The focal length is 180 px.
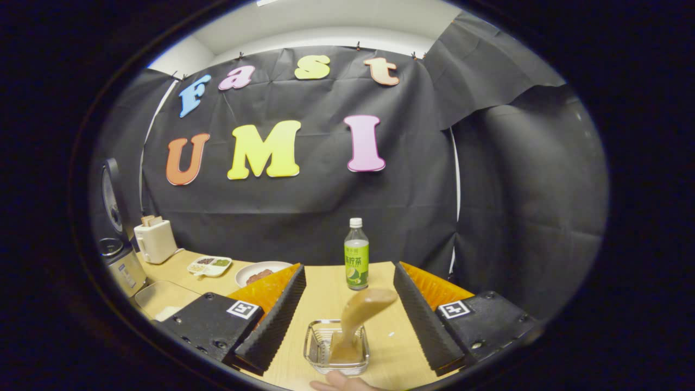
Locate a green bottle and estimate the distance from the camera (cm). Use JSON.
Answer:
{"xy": [357, 255], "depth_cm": 39.0}

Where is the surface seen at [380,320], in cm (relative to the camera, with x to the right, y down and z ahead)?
(6.5, 27.2, 25.9)

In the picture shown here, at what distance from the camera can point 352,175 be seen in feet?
2.346

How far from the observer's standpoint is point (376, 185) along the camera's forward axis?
2.403 ft

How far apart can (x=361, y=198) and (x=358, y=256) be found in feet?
1.245

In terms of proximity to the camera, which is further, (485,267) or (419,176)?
(419,176)

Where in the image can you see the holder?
[336,347]

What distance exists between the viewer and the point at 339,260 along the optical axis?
73.9cm

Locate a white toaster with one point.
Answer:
(156,239)

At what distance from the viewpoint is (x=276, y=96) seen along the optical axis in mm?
661

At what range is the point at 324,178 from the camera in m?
0.709

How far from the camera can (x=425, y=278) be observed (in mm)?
105

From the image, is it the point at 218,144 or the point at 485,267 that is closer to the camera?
the point at 485,267

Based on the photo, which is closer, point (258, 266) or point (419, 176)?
point (258, 266)

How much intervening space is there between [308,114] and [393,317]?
2.904 feet

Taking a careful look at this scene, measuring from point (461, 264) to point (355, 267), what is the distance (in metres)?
0.618

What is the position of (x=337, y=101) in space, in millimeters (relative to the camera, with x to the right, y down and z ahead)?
(-50, -532, 706)

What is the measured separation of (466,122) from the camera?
0.557 m

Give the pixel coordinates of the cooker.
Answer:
(117, 258)

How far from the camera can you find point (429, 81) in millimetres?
684

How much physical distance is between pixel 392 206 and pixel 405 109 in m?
0.546

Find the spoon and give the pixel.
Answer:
(363,312)
